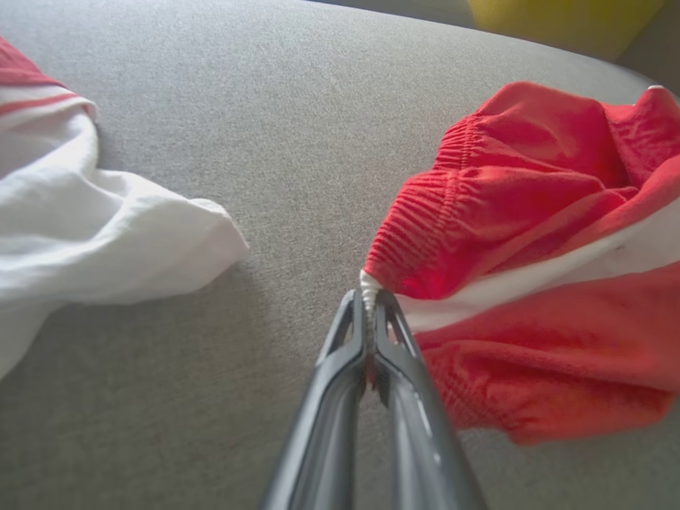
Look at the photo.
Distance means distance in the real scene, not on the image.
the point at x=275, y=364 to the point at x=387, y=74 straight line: 0.206 meters
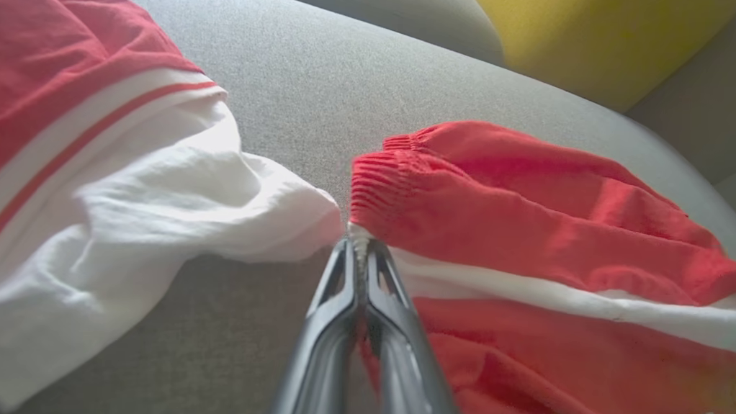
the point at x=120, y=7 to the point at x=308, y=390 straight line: 0.200 meters
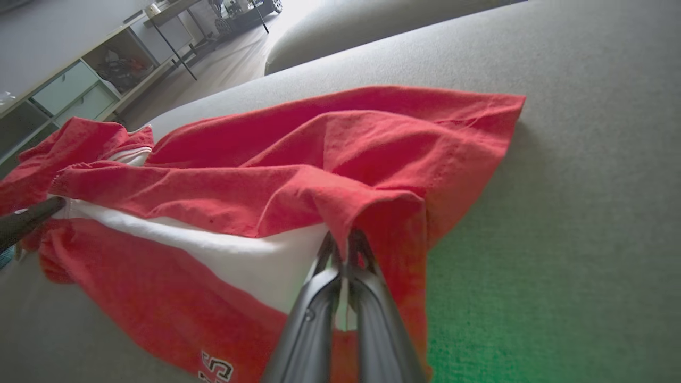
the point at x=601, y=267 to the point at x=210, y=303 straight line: 0.179 meters
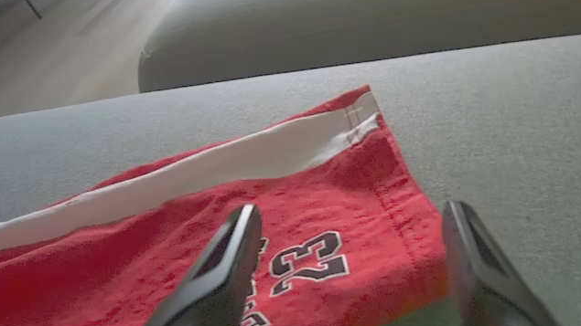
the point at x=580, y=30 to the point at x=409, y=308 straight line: 0.385 meters
